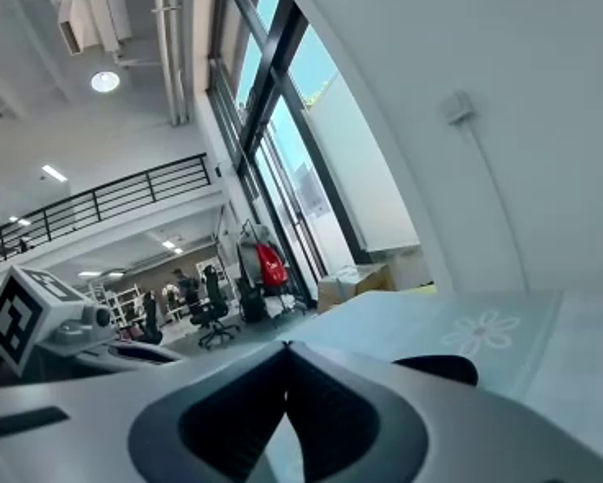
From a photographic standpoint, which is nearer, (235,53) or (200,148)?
(235,53)

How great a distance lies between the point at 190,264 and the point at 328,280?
12.157 feet

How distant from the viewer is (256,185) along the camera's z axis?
3.604 m

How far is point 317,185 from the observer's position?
2.231m

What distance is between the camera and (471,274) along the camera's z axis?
0.837 meters

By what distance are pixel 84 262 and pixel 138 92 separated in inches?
144.37

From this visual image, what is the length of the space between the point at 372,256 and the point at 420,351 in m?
1.535

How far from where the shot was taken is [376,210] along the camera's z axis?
169.3cm

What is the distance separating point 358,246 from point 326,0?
166.8 cm

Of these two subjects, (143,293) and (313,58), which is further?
(143,293)

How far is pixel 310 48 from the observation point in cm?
158.4

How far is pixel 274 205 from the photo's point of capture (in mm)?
3380

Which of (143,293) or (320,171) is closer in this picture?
(320,171)

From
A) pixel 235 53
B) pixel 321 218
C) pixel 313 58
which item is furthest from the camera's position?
pixel 235 53

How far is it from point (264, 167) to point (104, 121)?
376.2 centimetres

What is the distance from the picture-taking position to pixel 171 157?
14.269 ft

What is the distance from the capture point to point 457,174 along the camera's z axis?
74.6 centimetres

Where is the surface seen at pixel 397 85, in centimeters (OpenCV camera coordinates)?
(36.3, -57.5, 79.3)

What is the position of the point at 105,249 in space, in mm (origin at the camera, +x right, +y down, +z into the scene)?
(-3808, 215, 4075)

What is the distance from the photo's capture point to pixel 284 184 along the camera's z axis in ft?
9.123

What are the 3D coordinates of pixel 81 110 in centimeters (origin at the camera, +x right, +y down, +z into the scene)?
(-445.9, -258.5, 356.3)

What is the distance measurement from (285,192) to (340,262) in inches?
40.25

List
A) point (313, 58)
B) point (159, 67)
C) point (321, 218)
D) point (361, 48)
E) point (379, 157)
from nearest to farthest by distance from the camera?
point (361, 48)
point (379, 157)
point (313, 58)
point (321, 218)
point (159, 67)
